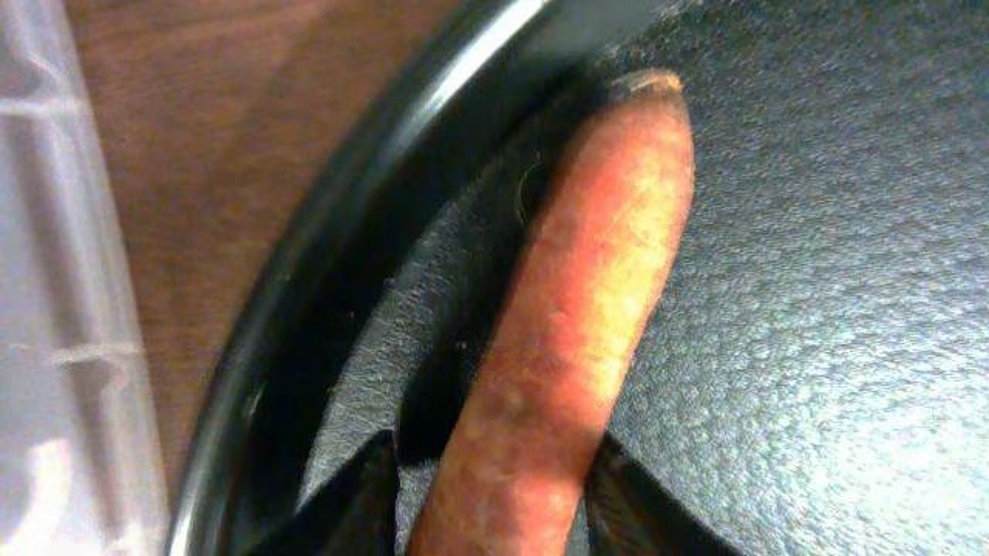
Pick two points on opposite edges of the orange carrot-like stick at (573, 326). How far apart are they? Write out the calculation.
Physical size ≈ 2.4 cm
Edge pixels: (506, 301), (634, 350)
Size in pixels = √((634 − 506)² + (350 − 301)²) = 137 px
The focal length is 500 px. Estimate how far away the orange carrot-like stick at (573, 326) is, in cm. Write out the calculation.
Depth = focal length × physical size ÷ size in pixels = 500 × 2.4 ÷ 137 = 8.8 cm
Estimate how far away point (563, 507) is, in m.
0.084
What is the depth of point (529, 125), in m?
0.093
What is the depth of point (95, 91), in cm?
9.9
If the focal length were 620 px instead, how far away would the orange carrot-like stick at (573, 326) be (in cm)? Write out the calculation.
Depth = focal length × physical size ÷ size in pixels = 620 × 2.4 ÷ 137 = 10.9 cm
